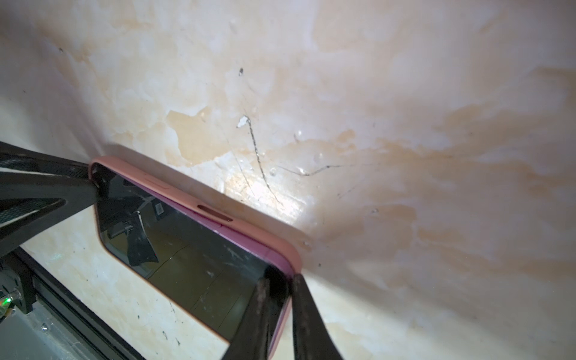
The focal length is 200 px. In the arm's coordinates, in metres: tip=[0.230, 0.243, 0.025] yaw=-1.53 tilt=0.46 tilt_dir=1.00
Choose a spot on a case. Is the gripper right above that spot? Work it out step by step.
Case: at (292, 252)
Where the gripper would land: (279, 281)
Gap right in the image ≈ 0.003 m
Gap up in the image ≈ 0.010 m
Image right, in the arm's axes = (cos(yaw), sin(yaw)) = (cos(-1.53), sin(-1.53)) = (0.041, -0.999)
Image up, in the arm's axes = (-sin(yaw), cos(yaw)) = (0.999, 0.041)
Move = gap right × image right + gap up × image up = 0.003 × (0.041, -0.999) + 0.010 × (0.999, 0.041) = (0.010, -0.003) m
Target = tip + move = (0.230, 0.243) + (0.010, -0.003) = (0.240, 0.240) m
Length of the move = √(0.010² + (-0.003)²) = 0.010 m
Lined up (within 0.02 m)? 0.010 < 0.02, so yes
